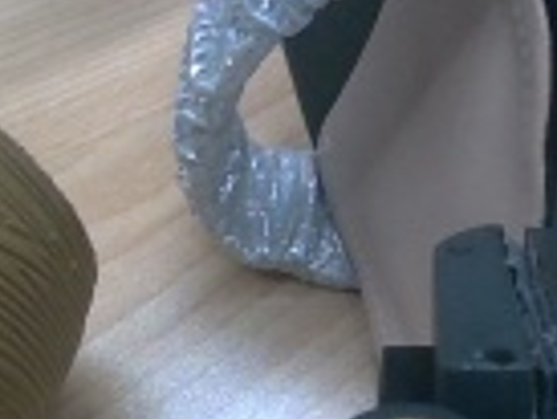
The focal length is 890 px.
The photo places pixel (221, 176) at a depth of 17.2 centimetres.
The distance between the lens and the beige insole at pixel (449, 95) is 14.0 centimetres.
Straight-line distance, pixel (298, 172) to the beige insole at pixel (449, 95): 5.3 centimetres.
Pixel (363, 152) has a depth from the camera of 17.2 centimetres.
